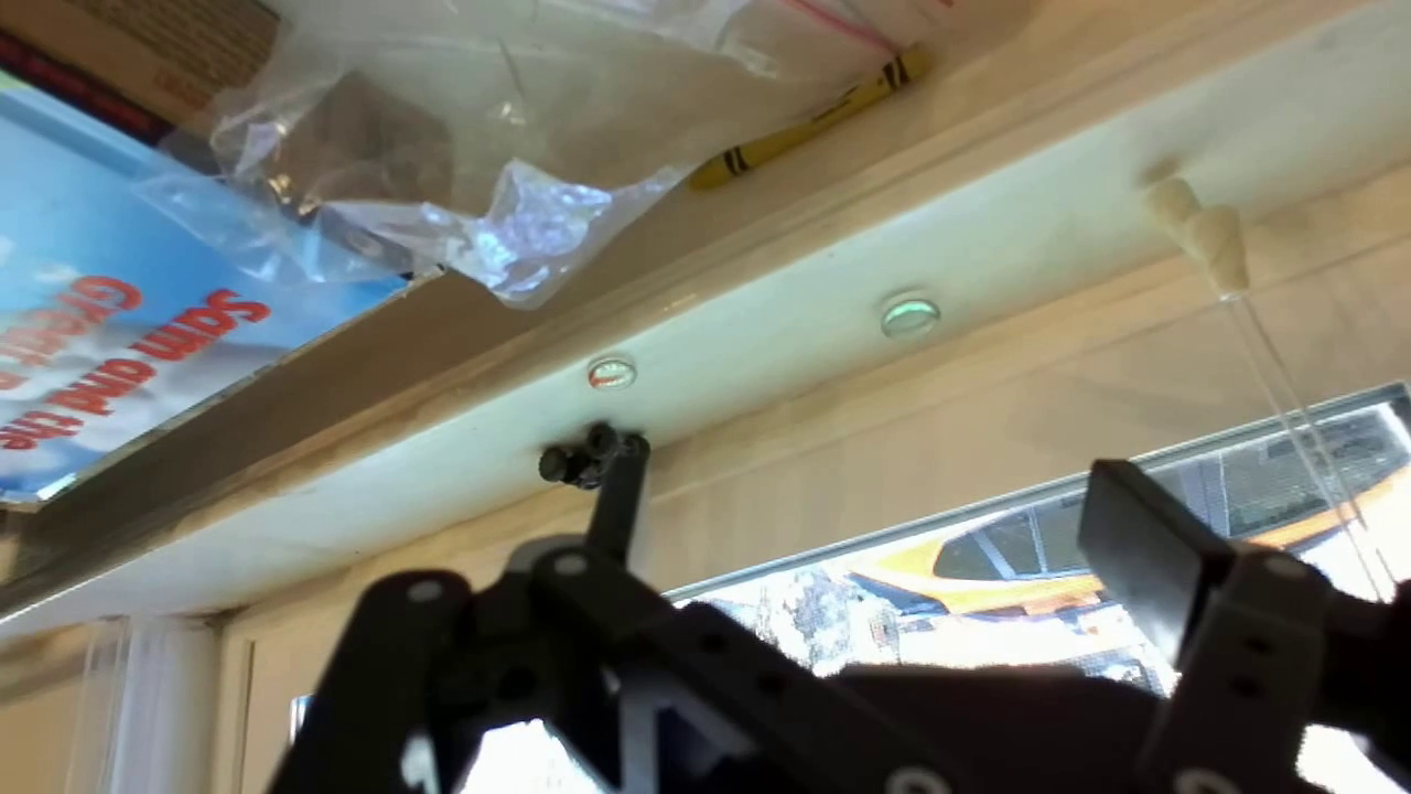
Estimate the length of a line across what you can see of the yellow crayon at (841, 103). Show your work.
Actual span ≈ 9.0 cm
Edge pixels: (691, 189), (928, 55)
Span in pixels = √((928 - 691)² + (189 - 55)²) = 272 px
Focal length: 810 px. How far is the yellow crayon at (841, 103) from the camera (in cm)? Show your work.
Distance = focal length × actual span / span in pixels = 810 × 9.0 / 272 = 26.8 cm
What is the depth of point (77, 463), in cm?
28.9
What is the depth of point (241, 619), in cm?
43.8
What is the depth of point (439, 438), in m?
0.29
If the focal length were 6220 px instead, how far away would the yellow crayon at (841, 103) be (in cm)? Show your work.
Distance = focal length × actual span / span in pixels = 6220 × 9.0 / 272 = 205.8 cm
